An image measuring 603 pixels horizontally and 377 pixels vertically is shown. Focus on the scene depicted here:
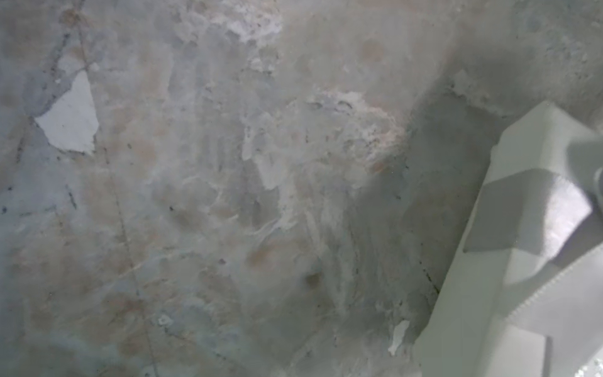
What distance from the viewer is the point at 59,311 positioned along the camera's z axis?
5.48 inches

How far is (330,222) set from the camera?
13.6cm

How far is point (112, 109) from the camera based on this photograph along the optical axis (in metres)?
0.143

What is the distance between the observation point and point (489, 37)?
5.40 inches

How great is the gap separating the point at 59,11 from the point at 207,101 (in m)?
0.045

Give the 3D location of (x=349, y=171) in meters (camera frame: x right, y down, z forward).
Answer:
(0.016, -0.005, 0.137)

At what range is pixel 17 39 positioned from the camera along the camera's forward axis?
14.5 centimetres

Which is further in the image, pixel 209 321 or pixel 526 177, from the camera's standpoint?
pixel 209 321

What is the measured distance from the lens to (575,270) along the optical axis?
0.086m

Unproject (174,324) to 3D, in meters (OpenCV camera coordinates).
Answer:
(-0.035, 0.038, 0.137)

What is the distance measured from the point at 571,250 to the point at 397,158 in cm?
6.2

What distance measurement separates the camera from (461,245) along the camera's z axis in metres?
0.127

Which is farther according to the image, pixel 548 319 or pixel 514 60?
pixel 514 60

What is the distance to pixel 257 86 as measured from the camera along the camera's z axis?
141mm

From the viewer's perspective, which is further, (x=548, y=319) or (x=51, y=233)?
(x=51, y=233)

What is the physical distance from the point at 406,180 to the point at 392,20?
0.162 ft

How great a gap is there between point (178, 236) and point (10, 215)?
43 mm

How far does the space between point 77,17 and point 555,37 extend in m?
0.150

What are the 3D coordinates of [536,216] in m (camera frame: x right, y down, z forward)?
(0.059, 0.007, 0.096)

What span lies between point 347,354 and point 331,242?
0.110 feet

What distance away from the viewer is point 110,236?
0.140m
